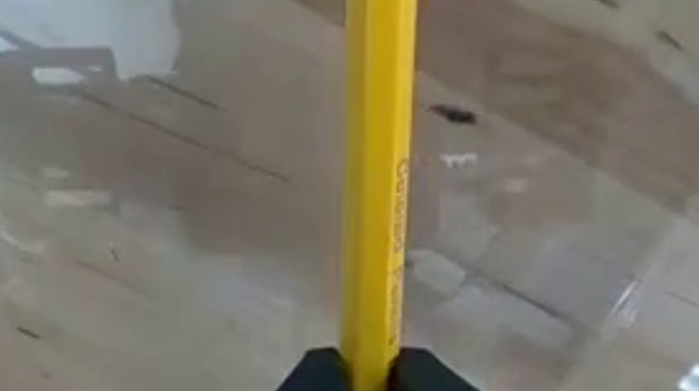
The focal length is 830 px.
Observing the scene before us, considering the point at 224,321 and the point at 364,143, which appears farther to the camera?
the point at 224,321

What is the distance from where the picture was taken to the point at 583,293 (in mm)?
150

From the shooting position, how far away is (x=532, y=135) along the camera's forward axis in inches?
5.52

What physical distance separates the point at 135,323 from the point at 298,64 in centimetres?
5.4

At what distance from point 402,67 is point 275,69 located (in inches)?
1.81

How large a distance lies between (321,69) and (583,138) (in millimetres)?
45

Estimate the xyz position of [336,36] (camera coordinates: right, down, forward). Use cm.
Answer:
(-0.2, -2.5, 13.2)

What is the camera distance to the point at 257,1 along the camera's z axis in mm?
130

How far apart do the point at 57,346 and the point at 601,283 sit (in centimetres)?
9.8

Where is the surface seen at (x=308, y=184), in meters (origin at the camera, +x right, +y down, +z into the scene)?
(-0.007, -0.002, 0.139)

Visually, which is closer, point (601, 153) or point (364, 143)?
point (364, 143)

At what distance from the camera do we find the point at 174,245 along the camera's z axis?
14.0cm

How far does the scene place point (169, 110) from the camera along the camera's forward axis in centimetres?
13.3

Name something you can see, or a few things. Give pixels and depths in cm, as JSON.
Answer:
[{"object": "yellow pencil", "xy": [377, 90], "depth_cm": 9.1}]

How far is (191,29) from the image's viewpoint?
0.130 meters

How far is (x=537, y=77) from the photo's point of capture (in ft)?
0.450

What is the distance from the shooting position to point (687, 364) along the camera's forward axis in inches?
6.14

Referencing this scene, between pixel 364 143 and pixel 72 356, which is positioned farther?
pixel 72 356
